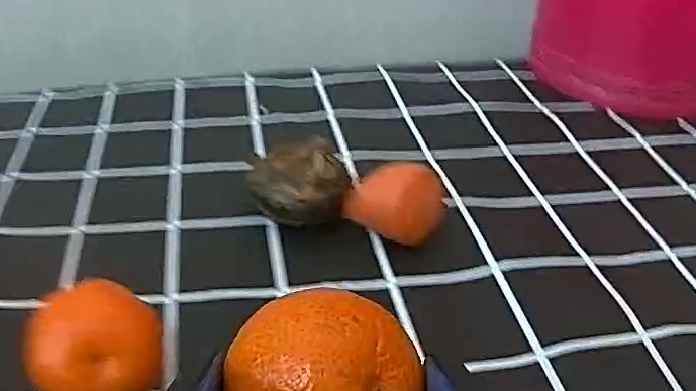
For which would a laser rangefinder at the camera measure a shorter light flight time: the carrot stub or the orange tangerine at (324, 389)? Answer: The orange tangerine
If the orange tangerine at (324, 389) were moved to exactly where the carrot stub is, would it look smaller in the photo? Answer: Yes
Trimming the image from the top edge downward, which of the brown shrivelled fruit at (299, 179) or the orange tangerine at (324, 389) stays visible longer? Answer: The orange tangerine
